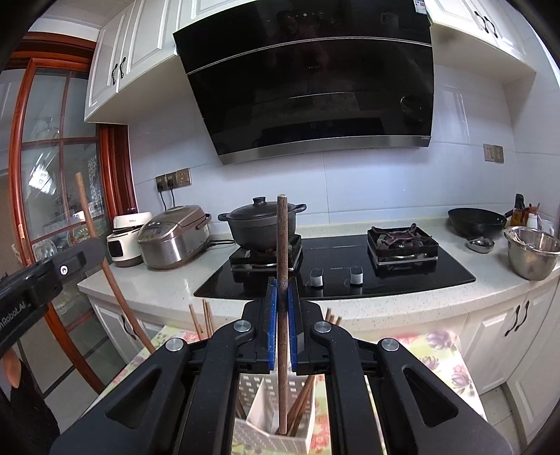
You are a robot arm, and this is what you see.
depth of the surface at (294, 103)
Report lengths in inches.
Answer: 26.6
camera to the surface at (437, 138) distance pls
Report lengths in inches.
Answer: 29.3
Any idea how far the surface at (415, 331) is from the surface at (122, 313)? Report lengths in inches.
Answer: 38.7
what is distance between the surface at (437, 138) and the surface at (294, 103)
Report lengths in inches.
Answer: 27.0
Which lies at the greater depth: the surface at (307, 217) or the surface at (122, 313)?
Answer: surface at (307, 217)
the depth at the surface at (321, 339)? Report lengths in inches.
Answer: 2.9
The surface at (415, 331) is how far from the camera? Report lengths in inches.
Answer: 15.8
